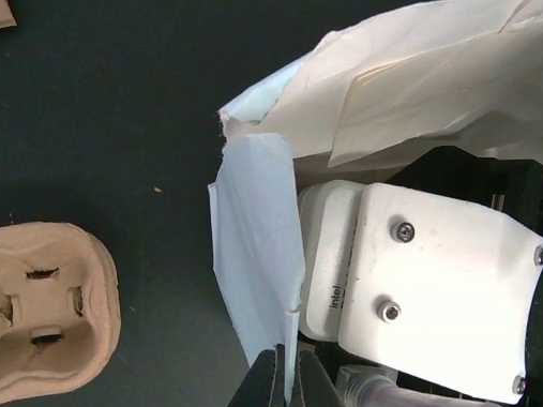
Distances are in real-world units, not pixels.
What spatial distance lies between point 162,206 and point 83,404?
0.516ft

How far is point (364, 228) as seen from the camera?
111 millimetres

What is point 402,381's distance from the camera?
118 millimetres

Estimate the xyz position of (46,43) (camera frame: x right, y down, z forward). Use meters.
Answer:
(-0.174, -0.123, 0.334)

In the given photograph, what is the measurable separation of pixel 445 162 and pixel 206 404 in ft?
0.860

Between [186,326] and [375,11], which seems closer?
[186,326]

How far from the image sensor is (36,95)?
1.076 feet

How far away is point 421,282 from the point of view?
112mm

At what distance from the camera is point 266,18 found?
0.366 meters

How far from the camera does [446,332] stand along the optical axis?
113 mm

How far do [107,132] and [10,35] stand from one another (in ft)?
0.335

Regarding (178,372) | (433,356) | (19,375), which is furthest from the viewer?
(178,372)

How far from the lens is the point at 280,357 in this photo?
0.083 m

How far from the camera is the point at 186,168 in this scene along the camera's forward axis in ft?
1.110

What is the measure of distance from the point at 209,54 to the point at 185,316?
213 millimetres

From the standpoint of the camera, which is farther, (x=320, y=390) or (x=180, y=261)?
(x=180, y=261)

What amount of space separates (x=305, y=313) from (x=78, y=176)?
268 mm

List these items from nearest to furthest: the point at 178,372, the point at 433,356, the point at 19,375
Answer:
the point at 433,356 < the point at 19,375 < the point at 178,372

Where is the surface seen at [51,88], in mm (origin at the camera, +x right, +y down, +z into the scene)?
(-168, -88, 330)

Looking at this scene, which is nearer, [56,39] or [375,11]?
[56,39]

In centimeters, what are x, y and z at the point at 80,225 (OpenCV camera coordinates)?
(-14.4, 1.7, 32.1)

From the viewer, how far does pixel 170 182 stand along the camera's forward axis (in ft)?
1.100

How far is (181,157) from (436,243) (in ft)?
0.847
